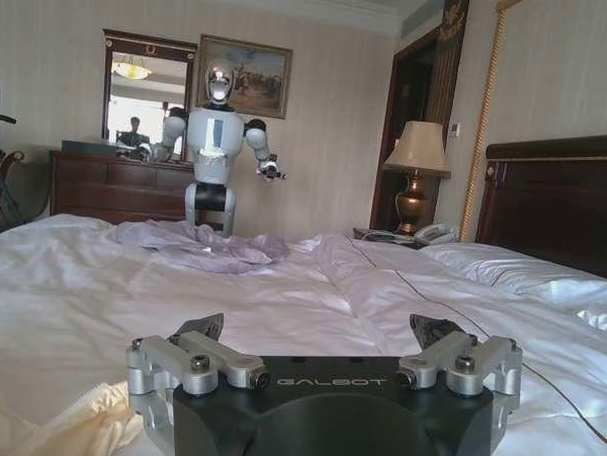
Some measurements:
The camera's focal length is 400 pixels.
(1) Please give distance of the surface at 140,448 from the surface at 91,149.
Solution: 303cm
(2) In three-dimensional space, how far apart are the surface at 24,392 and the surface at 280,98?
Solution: 339cm
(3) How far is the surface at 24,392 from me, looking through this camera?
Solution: 50cm
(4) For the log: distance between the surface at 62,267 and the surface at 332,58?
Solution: 322cm
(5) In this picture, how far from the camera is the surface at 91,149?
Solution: 293cm
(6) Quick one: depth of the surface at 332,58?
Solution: 363cm
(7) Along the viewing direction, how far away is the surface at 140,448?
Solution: 38cm
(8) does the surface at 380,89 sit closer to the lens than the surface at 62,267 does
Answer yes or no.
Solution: no
